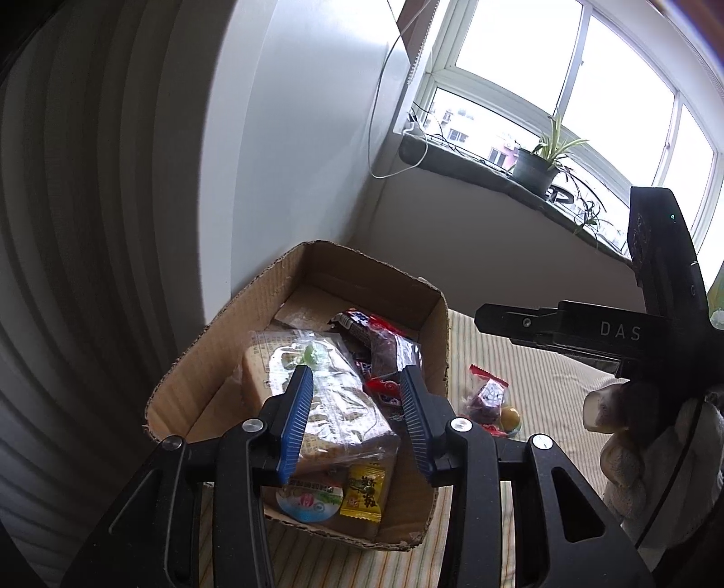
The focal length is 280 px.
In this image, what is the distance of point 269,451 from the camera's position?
7.1cm

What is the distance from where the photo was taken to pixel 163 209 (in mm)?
118

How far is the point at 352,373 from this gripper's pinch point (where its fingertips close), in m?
0.067

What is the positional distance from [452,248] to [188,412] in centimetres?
71.4

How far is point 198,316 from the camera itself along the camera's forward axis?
155 mm

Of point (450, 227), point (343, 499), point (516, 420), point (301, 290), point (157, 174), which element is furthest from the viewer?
point (450, 227)

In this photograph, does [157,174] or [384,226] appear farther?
[384,226]

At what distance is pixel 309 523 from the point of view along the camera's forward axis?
0.126 m

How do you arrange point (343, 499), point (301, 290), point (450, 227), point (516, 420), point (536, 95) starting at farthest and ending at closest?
point (536, 95), point (450, 227), point (301, 290), point (516, 420), point (343, 499)

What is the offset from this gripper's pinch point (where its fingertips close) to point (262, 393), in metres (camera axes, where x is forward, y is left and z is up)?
(0.029, 0.058, -0.023)

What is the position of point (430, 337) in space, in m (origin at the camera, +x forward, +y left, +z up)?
(0.267, -0.073, -0.036)

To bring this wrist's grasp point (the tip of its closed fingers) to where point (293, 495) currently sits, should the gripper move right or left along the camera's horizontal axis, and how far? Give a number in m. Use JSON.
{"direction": "left", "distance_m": 0.037}

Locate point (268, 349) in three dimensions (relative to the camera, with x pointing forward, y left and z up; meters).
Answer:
(0.186, 0.062, -0.034)

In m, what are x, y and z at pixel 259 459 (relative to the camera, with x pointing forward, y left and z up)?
(0.067, 0.028, -0.045)

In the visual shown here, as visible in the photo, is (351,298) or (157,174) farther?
(351,298)

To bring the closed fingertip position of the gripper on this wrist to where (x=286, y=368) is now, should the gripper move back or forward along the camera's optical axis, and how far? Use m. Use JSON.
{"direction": "forward", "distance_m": 0.048}

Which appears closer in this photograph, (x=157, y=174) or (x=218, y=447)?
(x=218, y=447)

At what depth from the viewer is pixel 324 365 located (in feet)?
0.631

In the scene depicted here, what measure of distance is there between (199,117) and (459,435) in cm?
15.2

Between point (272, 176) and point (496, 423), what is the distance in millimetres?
304

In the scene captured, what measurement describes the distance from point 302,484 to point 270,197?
205 millimetres

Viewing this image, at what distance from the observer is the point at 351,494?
150 millimetres

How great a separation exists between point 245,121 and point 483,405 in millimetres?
287

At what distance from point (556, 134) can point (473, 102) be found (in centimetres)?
70.0

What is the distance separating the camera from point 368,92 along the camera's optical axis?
0.309m

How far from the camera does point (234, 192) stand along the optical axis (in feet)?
0.457

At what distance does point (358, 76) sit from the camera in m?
0.243
